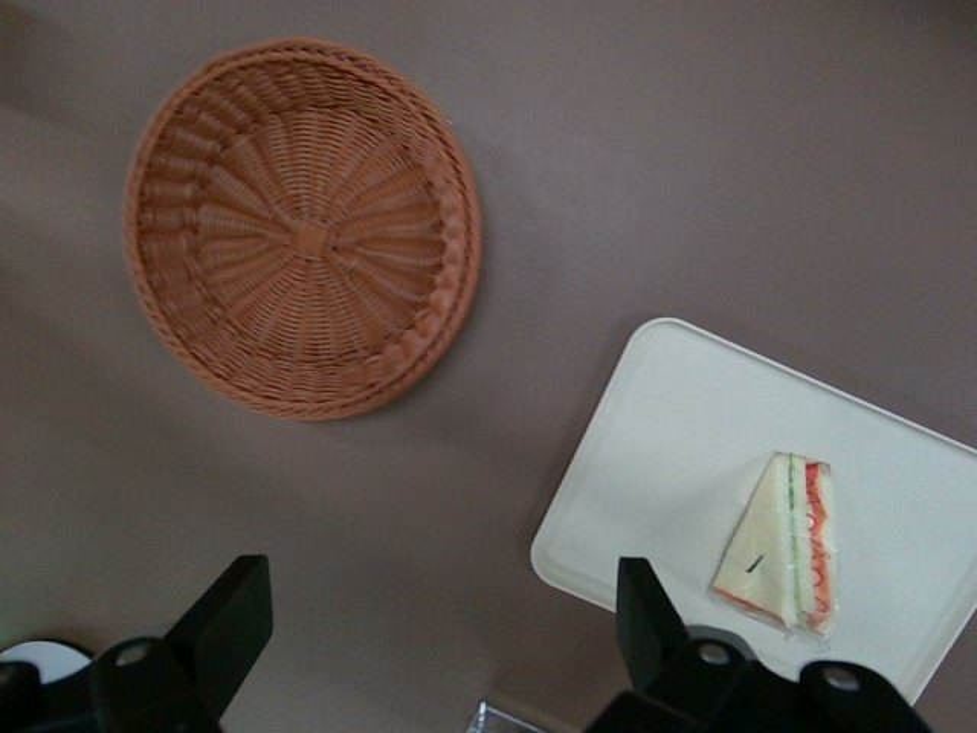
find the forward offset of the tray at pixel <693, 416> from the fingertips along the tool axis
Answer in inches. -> 13.7 in.
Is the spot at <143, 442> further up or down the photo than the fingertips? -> Up.
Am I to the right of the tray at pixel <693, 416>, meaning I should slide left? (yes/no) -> No.
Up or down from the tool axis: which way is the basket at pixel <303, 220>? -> Up.
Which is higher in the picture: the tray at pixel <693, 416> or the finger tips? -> The tray at pixel <693, 416>.
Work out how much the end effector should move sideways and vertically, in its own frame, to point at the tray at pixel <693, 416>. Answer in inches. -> Right: 7.5 in and down: 1.7 in.
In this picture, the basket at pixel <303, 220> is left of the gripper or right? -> Left.
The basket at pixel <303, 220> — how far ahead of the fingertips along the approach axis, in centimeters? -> 36.7 cm.
